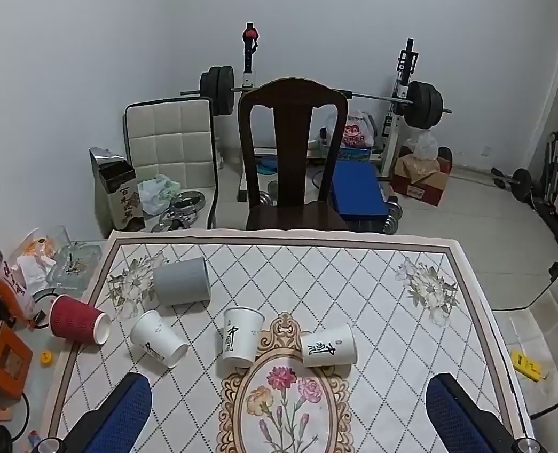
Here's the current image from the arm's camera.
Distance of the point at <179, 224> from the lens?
approx. 1.30 meters
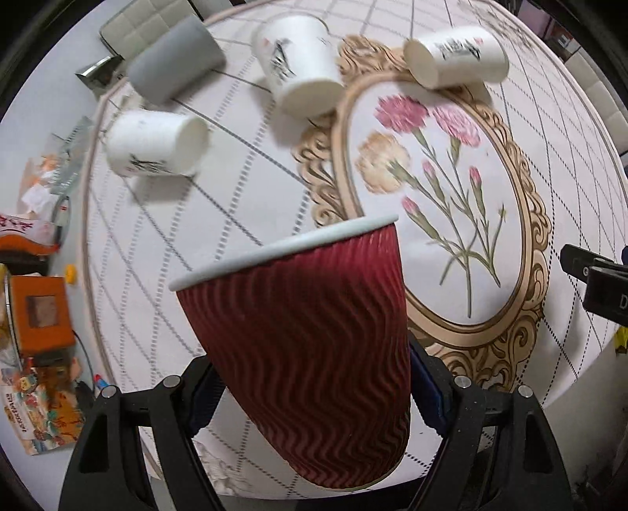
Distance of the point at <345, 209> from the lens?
approx. 0.18 meters
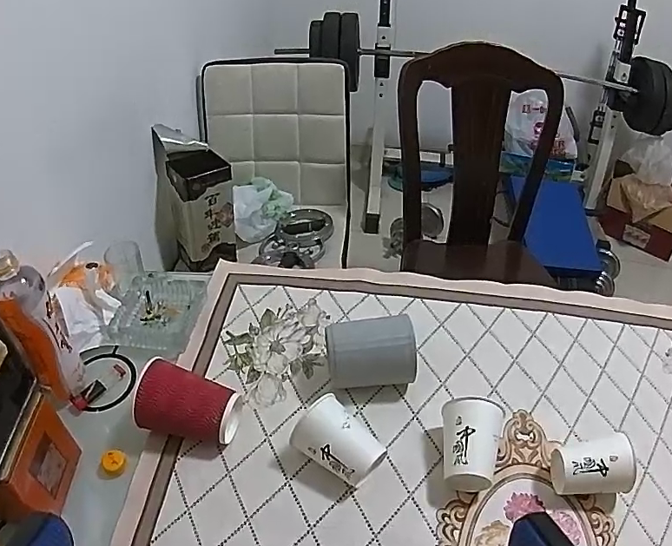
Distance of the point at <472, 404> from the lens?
approx. 0.56 meters
